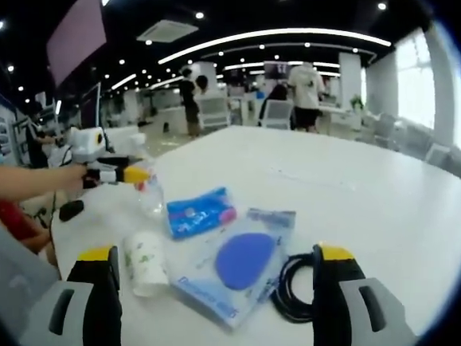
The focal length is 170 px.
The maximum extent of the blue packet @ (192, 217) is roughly 13 cm.
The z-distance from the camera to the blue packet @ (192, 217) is 31 cm.
